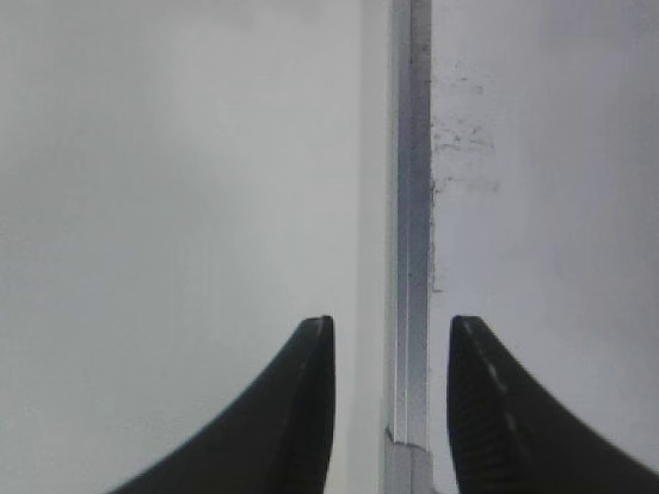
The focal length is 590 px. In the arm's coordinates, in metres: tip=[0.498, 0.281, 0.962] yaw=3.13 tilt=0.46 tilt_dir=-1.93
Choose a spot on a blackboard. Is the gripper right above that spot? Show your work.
Blackboard: pixel (573, 236)
Spot straight below the gripper: (332, 301)
Offset right in the picture ≈ 0.119 m
Offset up in the picture ≈ 0.032 m
Picture right, in the arm's axes = (cos(yaw), sin(yaw)) = (cos(3.13), sin(3.13)) = (-1.000, 0.012)
Picture up, in the arm's axes = (-sin(yaw), cos(yaw)) = (-0.012, -1.000)
Move = offset right · picture right + offset up · picture up = 0.119 · (-1.000, 0.012) + 0.032 · (-0.012, -1.000) = (-0.119, -0.031) m
Goal = tip + move = (0.498, 0.281) + (-0.119, -0.031) = (0.379, 0.250) m
Length of the move = √((-0.119)² + (-0.031)²) = 0.123 m
Lined up (within 0.02 m)? 0.123 ≥ 0.02, so no
